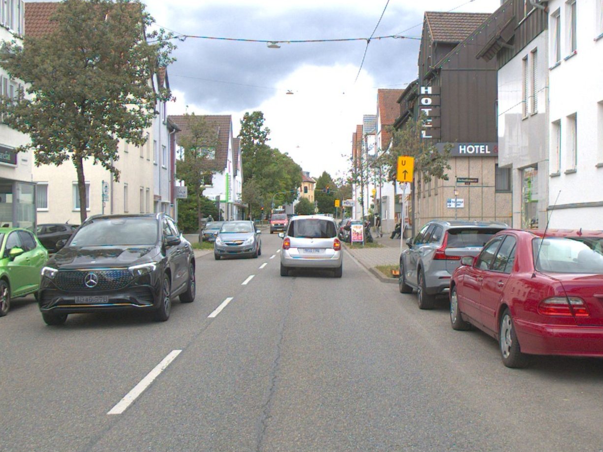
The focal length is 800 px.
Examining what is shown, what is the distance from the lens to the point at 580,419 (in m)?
6.26

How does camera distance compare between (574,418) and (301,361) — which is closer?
(574,418)

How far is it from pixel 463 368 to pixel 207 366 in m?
2.71

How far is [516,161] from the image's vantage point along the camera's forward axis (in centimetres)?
2483

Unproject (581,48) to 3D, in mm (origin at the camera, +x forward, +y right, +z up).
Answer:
(18931, 6746, 4086)

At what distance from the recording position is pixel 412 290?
1646 cm

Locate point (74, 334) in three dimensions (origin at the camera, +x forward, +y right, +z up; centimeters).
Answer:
(1124, -316, -144)

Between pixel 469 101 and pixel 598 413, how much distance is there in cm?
3325

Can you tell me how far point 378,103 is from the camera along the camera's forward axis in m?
72.8

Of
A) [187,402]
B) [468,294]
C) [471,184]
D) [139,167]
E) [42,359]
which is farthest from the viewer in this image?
[139,167]

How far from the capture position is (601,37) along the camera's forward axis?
17.7 m

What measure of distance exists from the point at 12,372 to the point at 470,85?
1296 inches

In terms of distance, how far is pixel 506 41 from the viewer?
80.9 feet

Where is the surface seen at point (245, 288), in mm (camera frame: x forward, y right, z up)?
(17984, -1263, -1334)

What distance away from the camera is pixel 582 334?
729 centimetres

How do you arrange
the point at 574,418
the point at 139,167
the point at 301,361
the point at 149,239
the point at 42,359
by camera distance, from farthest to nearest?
1. the point at 139,167
2. the point at 149,239
3. the point at 42,359
4. the point at 301,361
5. the point at 574,418

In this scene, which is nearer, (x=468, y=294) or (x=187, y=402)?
(x=187, y=402)

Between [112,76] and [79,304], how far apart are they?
11127mm

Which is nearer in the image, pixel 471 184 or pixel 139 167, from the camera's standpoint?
pixel 471 184

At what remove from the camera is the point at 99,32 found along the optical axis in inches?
854

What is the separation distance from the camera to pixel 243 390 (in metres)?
7.19

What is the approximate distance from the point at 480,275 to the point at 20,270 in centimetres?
839

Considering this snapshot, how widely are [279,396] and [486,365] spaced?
2807 mm
